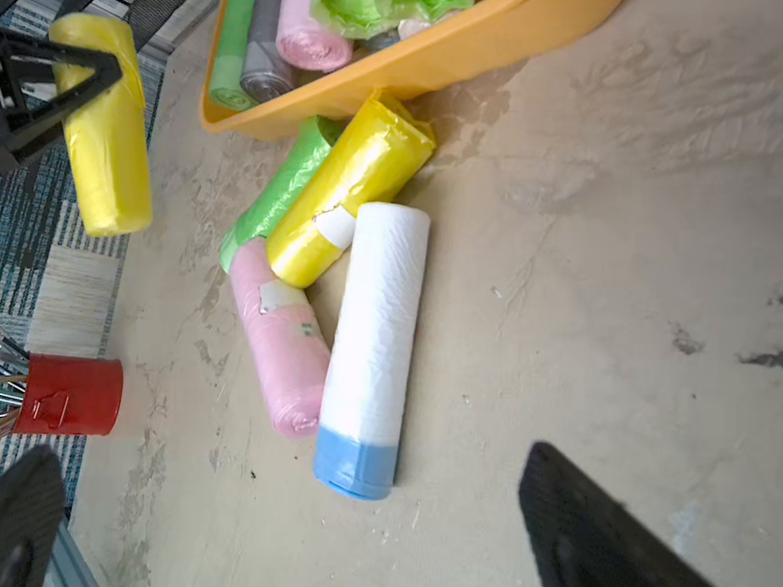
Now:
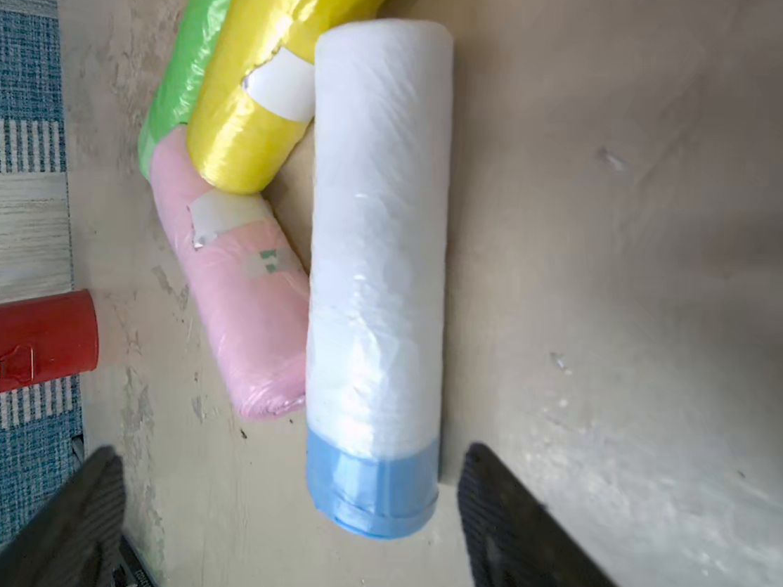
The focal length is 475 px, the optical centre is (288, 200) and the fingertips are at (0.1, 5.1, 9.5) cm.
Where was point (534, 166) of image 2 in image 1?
[462, 290]
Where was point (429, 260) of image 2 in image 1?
[404, 332]
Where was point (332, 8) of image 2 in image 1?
[370, 192]
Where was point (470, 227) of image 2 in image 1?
[427, 321]
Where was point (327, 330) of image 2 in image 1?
[341, 363]
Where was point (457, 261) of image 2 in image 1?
[418, 342]
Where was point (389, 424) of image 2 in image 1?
[370, 422]
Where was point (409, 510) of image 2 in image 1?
[377, 481]
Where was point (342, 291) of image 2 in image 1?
[355, 340]
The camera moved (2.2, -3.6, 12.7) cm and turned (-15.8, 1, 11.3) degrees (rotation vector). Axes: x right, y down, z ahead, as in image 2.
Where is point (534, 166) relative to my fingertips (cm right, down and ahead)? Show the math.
Match in image 1: (462, 290)
Lens distortion: small
With the camera's turn undone = (462, 290) rotated by (15.8, -1, -11.3) degrees = (453, 124)
Shift in x = 453 - 534 = -81 px
Pixels from centre = 453 - 288 = 165 px
Depth = (focal length * move right - pixels from centre * move ahead) / shift = (475 * 2.2 - 165 * 12.7) / (-81) = (1045 - 2095.5) / (-81) = -1050.5 / (-81) = 13.0 cm
Right of the camera = (x - centre x) * depth / focal length = (534 - 288) * 13.0 / 475 = 6.7 cm
Down from the camera = (y - centre y) * depth / focal length = (166 - 200) * 13.0 / 475 = -0.9 cm
From the fingertips = (right, down, depth) - fingertips = (6.7, -0.9, 13.0) - (0.1, 5.1, 9.5) = (6.6, -6.0, 3.5) cm
Would the fingertips close on that exact spot? no
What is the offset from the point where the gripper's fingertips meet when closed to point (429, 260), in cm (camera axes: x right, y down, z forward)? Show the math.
Match in image 1: (404, 332)
Lens distortion: small, but non-square pixels can throw off triangulation
Estimated depth: about 14.1 cm
Right of the camera = (x - centre x) * depth / focal length = (429 - 288) * 14.1 / 475 = 4.2 cm
Down from the camera = (y - centre y) * depth / focal length = (260 - 200) * 14.1 / 475 = 1.8 cm
From the fingertips = (right, down, depth) - fingertips = (4.2, 1.8, 14.1) - (0.1, 5.1, 9.5) = (4.1, -3.3, 4.6) cm
Would the fingertips close on that exact spot? no
